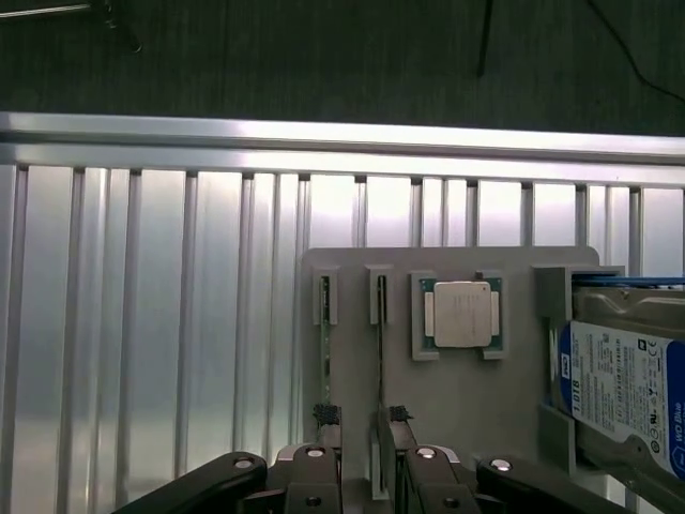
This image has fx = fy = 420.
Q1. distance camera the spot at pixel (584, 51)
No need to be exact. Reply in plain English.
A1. It's roughly 120 centimetres from the lens.

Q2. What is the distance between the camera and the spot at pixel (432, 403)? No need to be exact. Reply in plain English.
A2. 29 centimetres or so.

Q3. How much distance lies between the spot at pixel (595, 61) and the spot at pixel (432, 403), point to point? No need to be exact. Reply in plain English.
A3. About 131 centimetres apart.

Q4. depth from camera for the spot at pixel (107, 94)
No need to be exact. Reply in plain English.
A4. That's 113 centimetres.

